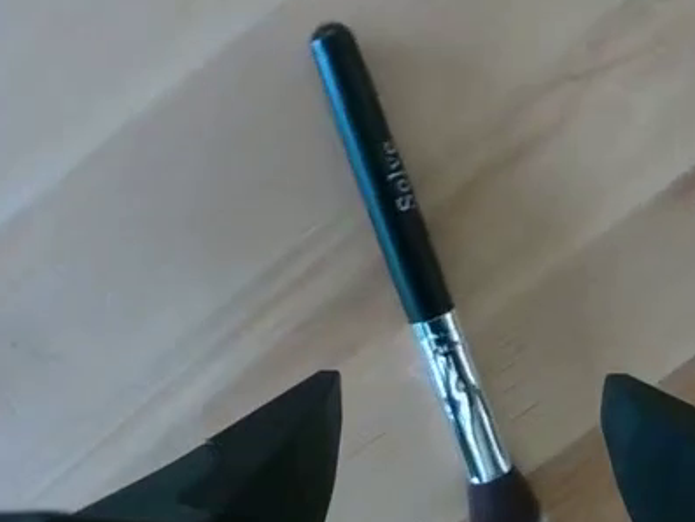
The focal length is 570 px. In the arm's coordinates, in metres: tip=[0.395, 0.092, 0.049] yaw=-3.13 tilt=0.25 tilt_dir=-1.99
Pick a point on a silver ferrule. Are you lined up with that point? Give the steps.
Silver ferrule: at (440, 337)
Spot straight below the gripper: (458, 367)
Gap right in the image ~ -0.005 m
Gap up in the image ~ 0.008 m
Image right, in the arm's axes = (cos(yaw), sin(yaw)) = (cos(-3.13), sin(-3.13)) = (-1.000, -0.012)
Image up, in the arm's axes = (-sin(yaw), cos(yaw)) = (0.012, -1.000)
Move = gap right * image right + gap up * image up = -0.005 * (-1.000, -0.012) + 0.008 * (0.012, -1.000) = (0.005, -0.008) m
Target = tip + move = (0.395, 0.092) + (0.005, -0.008) = (0.400, 0.084) m
Distance to move = sqrt(0.005**2 + (-0.008)**2) = 0.009 m
Lined up (within 0.02 m)? 0.009 < 0.02, so yes
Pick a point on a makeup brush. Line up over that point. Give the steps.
Makeup brush: at (506, 519)
Spot straight below the gripper: (458, 367)
Gap right in the image ~ 0.014 m
Gap up in the image ~ -0.041 m
Image right, in the arm's axes = (cos(yaw), sin(yaw)) = (cos(-3.13), sin(-3.13)) = (-1.000, -0.012)
Image up, in the arm's axes = (-sin(yaw), cos(yaw)) = (0.012, -1.000)
Move = gap right * image right + gap up * image up = 0.014 * (-1.000, -0.012) + (-0.041) * (0.012, -1.000) = (-0.014, 0.041) m
Target = tip + move = (0.395, 0.092) + (-0.014, 0.041) = (0.381, 0.133) m
Distance to move = sqrt((-0.014)**2 + 0.041**2) = 0.043 m
Lined up to begin with (within 0.02 m)? 0.043 >= 0.02, so no
